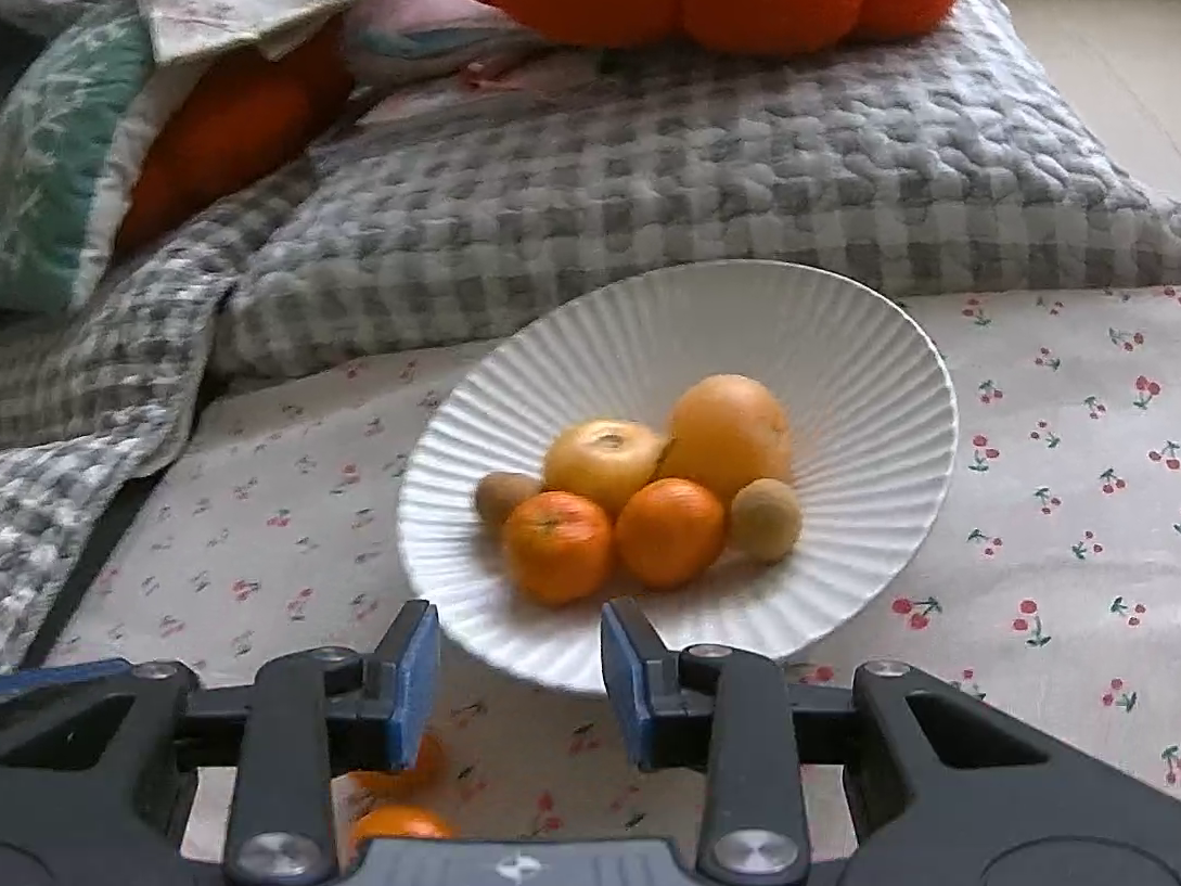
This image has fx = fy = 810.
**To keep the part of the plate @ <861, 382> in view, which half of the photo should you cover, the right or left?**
left

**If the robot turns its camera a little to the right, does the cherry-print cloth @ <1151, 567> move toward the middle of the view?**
yes

